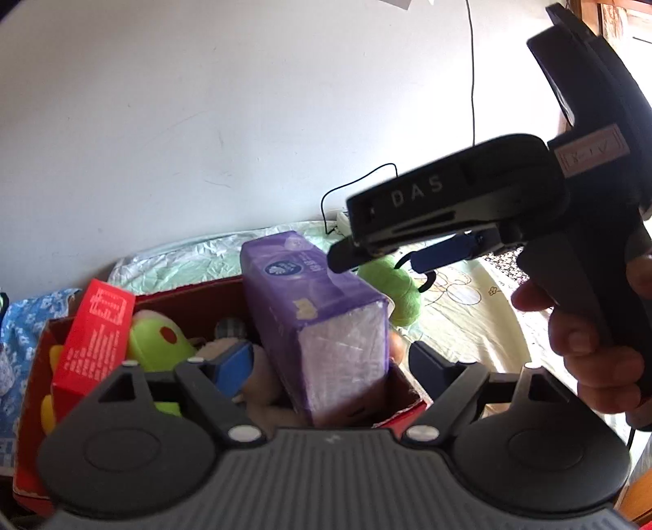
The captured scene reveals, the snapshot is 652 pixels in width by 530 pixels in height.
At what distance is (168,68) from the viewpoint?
0.396 m

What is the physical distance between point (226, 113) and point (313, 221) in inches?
12.01

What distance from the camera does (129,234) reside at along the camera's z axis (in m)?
0.512

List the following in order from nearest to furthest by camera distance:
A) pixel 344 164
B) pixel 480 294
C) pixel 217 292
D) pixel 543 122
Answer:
pixel 217 292 → pixel 480 294 → pixel 344 164 → pixel 543 122

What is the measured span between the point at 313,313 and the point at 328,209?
56.7cm

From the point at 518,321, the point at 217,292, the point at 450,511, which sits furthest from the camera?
the point at 518,321

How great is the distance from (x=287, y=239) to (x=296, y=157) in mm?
410

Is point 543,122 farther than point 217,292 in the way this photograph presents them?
Yes

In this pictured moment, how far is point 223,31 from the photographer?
1.312 feet

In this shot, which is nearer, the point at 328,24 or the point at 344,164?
the point at 328,24

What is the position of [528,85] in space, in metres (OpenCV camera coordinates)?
(0.654, -0.638, 0.749)

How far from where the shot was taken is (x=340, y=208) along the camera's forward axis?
0.710m

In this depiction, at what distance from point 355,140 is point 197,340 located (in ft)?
1.787

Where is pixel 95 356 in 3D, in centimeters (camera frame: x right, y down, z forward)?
(-14.8, 5.2, 13.6)

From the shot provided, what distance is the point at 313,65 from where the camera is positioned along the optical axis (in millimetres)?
510

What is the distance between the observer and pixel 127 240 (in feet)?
1.691

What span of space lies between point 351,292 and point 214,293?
15.4cm

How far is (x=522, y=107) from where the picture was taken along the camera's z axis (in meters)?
0.789

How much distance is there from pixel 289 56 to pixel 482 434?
637mm

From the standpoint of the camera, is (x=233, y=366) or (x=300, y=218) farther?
(x=300, y=218)

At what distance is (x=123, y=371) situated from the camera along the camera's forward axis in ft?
0.251

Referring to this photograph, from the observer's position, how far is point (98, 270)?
50.6cm

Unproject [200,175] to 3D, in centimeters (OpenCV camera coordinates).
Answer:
(-27.1, -18.6, 53.2)
